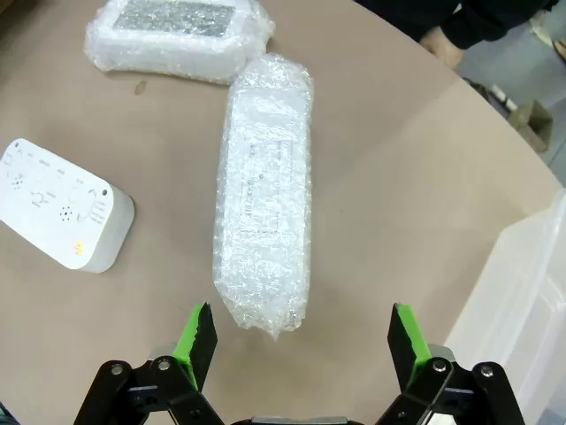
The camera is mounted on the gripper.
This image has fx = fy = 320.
Q: How far does the spot at pixel (159, 343) lie from the point of view of this shot?
A: 23.2 cm
B: 5.4 cm
C: 11.2 cm
D: 48.1 cm
A: A
Q: How far is the spot at pixel (231, 172) beyond the spot at pixel (493, 411) as seen from the camera?
A: 5.8 cm
B: 11.8 cm
C: 23.9 cm
A: B
Q: What's the camera's distance to the spot at pixel (357, 345)?
A: 51.9 cm
B: 24.7 cm
A: B
Q: How far away does the spot at pixel (205, 314) sit from the point where this was shot?
A: 22.8 cm
B: 13.1 cm
C: 7.5 cm
D: 39.8 cm
A: B
